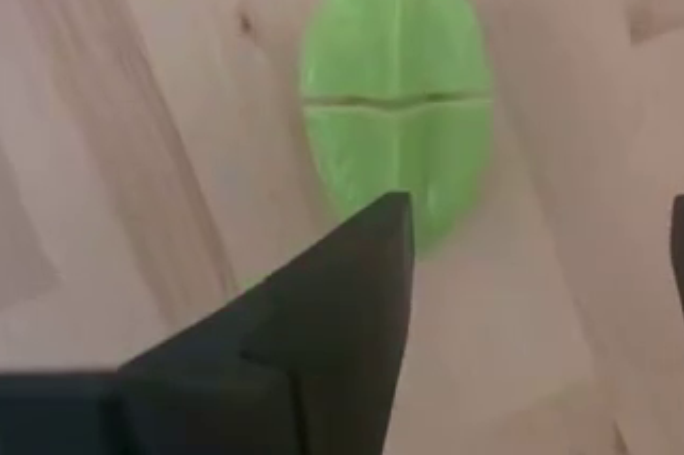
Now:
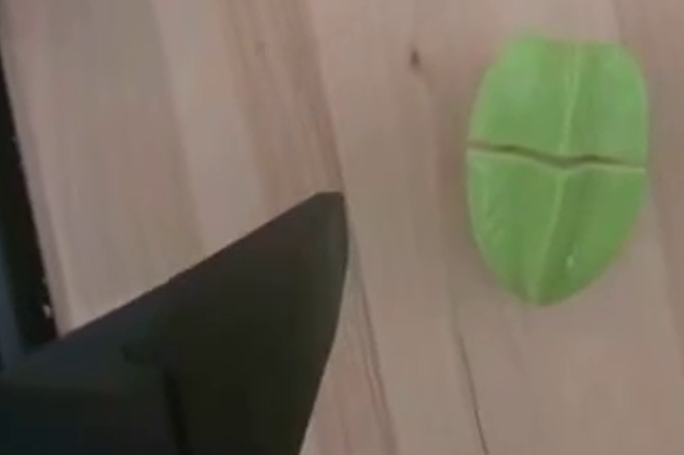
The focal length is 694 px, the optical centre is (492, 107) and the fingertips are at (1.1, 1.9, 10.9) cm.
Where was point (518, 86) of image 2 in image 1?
[343, 36]
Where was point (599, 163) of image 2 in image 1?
[441, 100]
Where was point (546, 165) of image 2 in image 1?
[378, 110]
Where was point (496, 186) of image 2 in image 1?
[338, 140]
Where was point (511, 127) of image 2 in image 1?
[341, 77]
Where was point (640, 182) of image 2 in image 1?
[488, 114]
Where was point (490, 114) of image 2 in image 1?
[320, 68]
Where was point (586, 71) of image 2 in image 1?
[409, 11]
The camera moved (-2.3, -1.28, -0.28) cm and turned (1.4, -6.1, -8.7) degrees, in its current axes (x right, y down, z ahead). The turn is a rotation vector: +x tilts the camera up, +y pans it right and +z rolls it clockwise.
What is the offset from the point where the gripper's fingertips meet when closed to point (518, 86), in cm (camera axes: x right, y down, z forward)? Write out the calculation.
Same point in image 1: (343, 36)
Lens distortion: small
With the camera's turn undone = (343, 36) rotated by (-1.4, 6.1, 8.7) degrees = (430, 38)
Disparity in x = 430 - 518 = -88 px
Pixels from centre = 430 - 492 = -62 px
Depth = (focal length * move right - pixels from centre * move ahead) / disparity = (694 * (-2.3) - (-62) * (-0.28)) / (-88) = (-1596.2 - 17.36) / (-88) = -1613.56 / (-88) = 18.3 cm
Right of the camera = (x - centre x) * depth / focal length = (518 - 492) * 18.3 / 694 = 0.7 cm
Down from the camera = (y - centre y) * depth / focal length = (86 - 107) * 18.3 / 694 = -0.6 cm
Offset = (right, down, depth) - fingertips = (0.7, -0.6, 18.3) - (1.1, 1.9, 10.9) = (-0.4, -2.5, 7.4) cm
Between the fingers? no
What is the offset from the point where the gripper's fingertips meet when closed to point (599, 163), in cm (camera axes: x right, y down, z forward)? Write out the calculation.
Same point in image 1: (441, 100)
Lens distortion: small
With the camera's turn undone = (441, 100) rotated by (-1.4, 6.1, 8.7) degrees = (515, 115)
Disparity in x = 515 - 599 = -84 px
Pixels from centre = 515 - 492 = 23 px
Depth = (focal length * move right - pixels from centre * move ahead) / disparity = (694 * (-2.3) - 23 * (-0.28)) / (-84) = (-1596.2 - (-6.44)) / (-84) = -1589.76 / (-84) = 18.9 cm
Right of the camera = (x - centre x) * depth / focal length = (599 - 492) * 18.9 / 694 = 2.9 cm
Down from the camera = (y - centre y) * depth / focal length = (163 - 107) * 18.9 / 694 = 1.5 cm
Offset = (right, down, depth) - fingertips = (2.9, 1.5, 18.9) - (1.1, 1.9, 10.9) = (1.8, -0.4, 8.0) cm
Between the fingers? no
